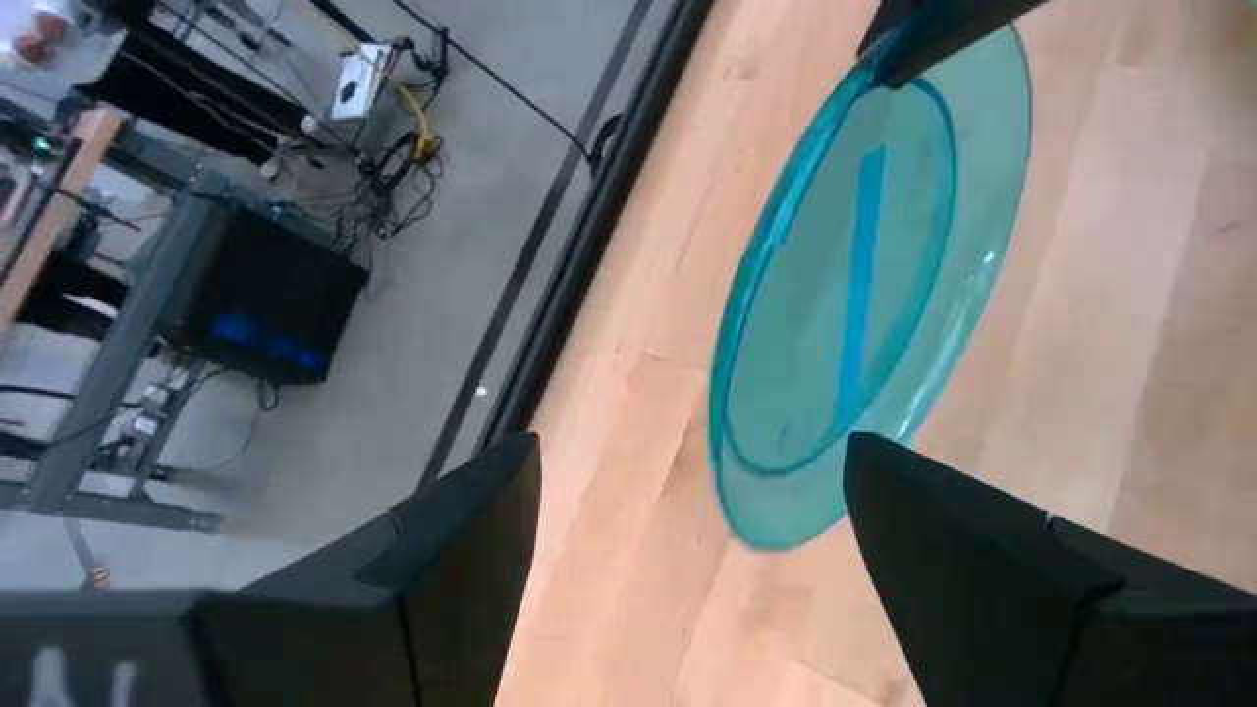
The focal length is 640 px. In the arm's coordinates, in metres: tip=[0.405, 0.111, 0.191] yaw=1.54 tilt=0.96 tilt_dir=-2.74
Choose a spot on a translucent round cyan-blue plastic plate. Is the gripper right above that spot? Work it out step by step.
Translucent round cyan-blue plastic plate: pixel (878, 242)
Spot straight below the gripper: (912, 600)
Error right in the picture ≈ 0.031 m (as if seen from straight overhead; perspective puts the point's pixel left of the landing spot)
Error up in the picture ≈ 0.080 m
Picture right, in the arm's axes = (cos(yaw), sin(yaw)) = (cos(1.54), sin(1.54)) = (0.031, 1.000)
Picture up, in the arm's axes = (-sin(yaw), cos(yaw)) = (-1.000, 0.031)
Move = error right × picture right + error up × picture up = 0.031 × (0.031, 1.000) + 0.080 × (-1.000, 0.031) = (-0.079, 0.033) m
New position = tip + move = (0.405, 0.111) + (-0.079, 0.033) = (0.326, 0.144) m
Distance to move = √((-0.079)² + 0.033²) = 0.086 m
Lined up (within 0.02 m)? 0.086 ≥ 0.02, so no
